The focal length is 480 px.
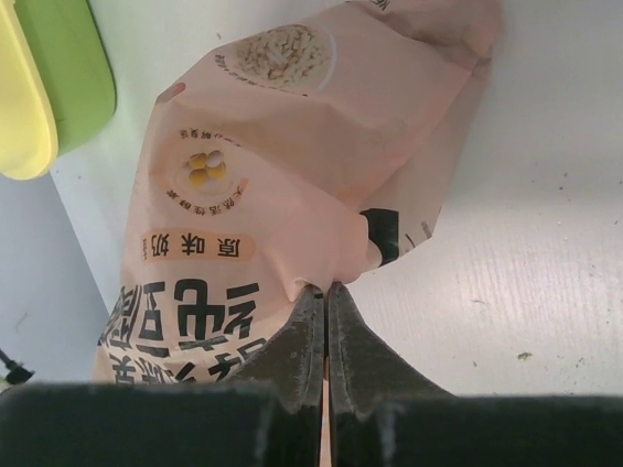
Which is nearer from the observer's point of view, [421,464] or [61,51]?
[421,464]

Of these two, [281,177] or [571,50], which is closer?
[281,177]

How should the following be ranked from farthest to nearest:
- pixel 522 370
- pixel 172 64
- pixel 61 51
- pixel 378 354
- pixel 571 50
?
1. pixel 61 51
2. pixel 172 64
3. pixel 522 370
4. pixel 571 50
5. pixel 378 354

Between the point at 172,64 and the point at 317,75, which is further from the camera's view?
the point at 172,64

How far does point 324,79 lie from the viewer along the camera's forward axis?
5.93 inches

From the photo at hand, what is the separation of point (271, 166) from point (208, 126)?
22 mm

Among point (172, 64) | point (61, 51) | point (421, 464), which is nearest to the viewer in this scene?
point (421, 464)

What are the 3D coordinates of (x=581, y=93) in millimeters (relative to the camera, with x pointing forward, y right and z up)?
(187, 109, 57)

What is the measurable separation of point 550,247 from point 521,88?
7.5 cm

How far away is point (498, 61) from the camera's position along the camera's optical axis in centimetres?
20.6

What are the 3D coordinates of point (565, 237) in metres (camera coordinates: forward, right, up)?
(0.213, 0.117, -0.002)

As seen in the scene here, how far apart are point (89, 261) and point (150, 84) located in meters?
0.47

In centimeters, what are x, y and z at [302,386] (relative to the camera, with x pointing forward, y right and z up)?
(7.4, -0.1, -2.4)

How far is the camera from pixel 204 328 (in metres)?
0.14

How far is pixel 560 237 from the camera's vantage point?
215mm

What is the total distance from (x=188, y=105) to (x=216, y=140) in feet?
0.04

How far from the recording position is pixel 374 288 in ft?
1.05

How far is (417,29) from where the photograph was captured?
18.2 cm

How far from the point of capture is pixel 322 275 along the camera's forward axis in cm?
14.0

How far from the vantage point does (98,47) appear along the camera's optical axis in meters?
0.47

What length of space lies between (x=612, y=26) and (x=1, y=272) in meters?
0.88

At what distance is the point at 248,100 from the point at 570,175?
0.475 feet

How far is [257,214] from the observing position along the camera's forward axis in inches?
5.51
